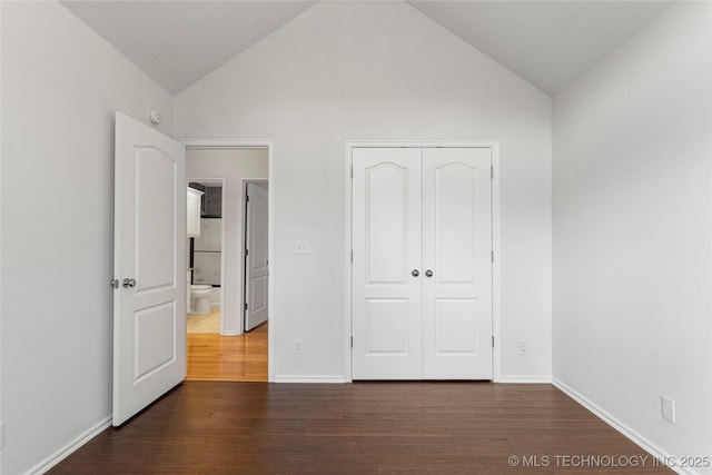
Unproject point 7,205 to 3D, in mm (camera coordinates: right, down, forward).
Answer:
(-1649, -153, 1750)

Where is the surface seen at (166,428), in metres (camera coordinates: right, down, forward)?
(-1.22, 1.23, 2.38)

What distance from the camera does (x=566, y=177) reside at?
2977 mm

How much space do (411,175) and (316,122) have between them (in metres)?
0.93

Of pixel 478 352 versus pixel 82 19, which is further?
pixel 478 352

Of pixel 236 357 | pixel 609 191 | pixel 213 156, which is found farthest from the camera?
pixel 213 156

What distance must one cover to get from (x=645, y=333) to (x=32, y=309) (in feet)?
11.1

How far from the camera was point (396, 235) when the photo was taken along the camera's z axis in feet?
10.5

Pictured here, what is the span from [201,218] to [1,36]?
18.4 feet

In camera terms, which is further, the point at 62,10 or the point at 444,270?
the point at 444,270

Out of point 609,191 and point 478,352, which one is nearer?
point 609,191

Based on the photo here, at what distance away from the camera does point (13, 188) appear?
178cm

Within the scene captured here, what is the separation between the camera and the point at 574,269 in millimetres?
2879

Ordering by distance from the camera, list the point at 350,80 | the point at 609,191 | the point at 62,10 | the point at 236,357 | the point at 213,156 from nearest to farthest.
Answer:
the point at 62,10
the point at 609,191
the point at 350,80
the point at 236,357
the point at 213,156

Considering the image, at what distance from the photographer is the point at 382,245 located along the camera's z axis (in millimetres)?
3211

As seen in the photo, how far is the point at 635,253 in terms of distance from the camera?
7.42 ft

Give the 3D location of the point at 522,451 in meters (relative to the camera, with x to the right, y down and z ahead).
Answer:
(0.96, 1.23, 2.13)

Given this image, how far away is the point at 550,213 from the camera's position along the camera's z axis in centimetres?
320

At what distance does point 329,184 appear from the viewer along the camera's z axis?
126 inches

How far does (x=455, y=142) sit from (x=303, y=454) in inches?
102

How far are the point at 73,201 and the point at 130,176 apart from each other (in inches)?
16.5

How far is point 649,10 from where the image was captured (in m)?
2.07

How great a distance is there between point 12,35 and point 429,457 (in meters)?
3.04
